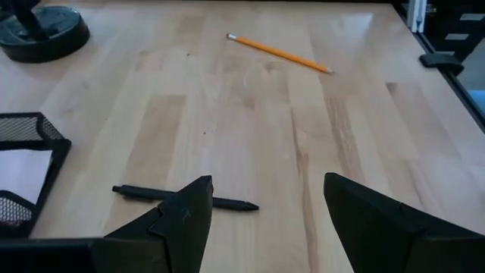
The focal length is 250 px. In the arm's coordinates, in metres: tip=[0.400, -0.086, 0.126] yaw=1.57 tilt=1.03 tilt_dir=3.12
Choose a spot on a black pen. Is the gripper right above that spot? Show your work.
Black pen: at (133, 192)
Spot straight below the gripper: (251, 257)
Offset right in the picture ≈ -0.116 m
Offset up in the picture ≈ 0.058 m
Picture right, in the arm's axes = (cos(yaw), sin(yaw)) = (cos(1.57), sin(1.57)) = (0.001, 1.000)
Picture up, in the arm's axes = (-sin(yaw), cos(yaw)) = (-1.000, 0.001)
Move = offset right × picture right + offset up × picture up = -0.116 × (0.001, 1.000) + 0.058 × (-1.000, 0.001) = (-0.058, -0.116) m
Goal = tip + move = (0.400, -0.086) + (-0.058, -0.116) = (0.342, -0.202) m
Length of the move = √((-0.058)² + (-0.116)²) = 0.130 m
Lined up (within 0.02 m)? 0.130 ≥ 0.02, so no
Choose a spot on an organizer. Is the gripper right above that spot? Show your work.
Organizer: at (27, 131)
Spot straight below the gripper: (251, 257)
Offset right in the picture ≈ -0.238 m
Offset up in the picture ≈ 0.116 m
Picture right, in the arm's axes = (cos(yaw), sin(yaw)) = (cos(1.57), sin(1.57)) = (0.001, 1.000)
Picture up, in the arm's axes = (-sin(yaw), cos(yaw)) = (-1.000, 0.001)
Move = offset right × picture right + offset up × picture up = -0.238 × (0.001, 1.000) + 0.116 × (-1.000, 0.001) = (-0.116, -0.238) m
Goal = tip + move = (0.400, -0.086) + (-0.116, -0.238) = (0.284, -0.324) m
Length of the move = √((-0.116)² + (-0.238)²) = 0.265 m
Lined up (within 0.02 m)? 0.265 ≥ 0.02, so no
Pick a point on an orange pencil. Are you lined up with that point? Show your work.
Orange pencil: at (278, 52)
Spot straight below the gripper: (251, 257)
Offset right in the picture ≈ 0.048 m
Offset up in the picture ≈ 0.297 m
Picture right, in the arm's axes = (cos(yaw), sin(yaw)) = (cos(1.57), sin(1.57)) = (0.001, 1.000)
Picture up, in the arm's axes = (-sin(yaw), cos(yaw)) = (-1.000, 0.001)
Move = offset right × picture right + offset up × picture up = 0.048 × (0.001, 1.000) + 0.297 × (-1.000, 0.001) = (-0.297, 0.048) m
Goal = tip + move = (0.400, -0.086) + (-0.297, 0.048) = (0.103, -0.038) m
Length of the move = √((-0.297)² + 0.048²) = 0.301 m
Lined up (within 0.02 m)? 0.301 ≥ 0.02, so no
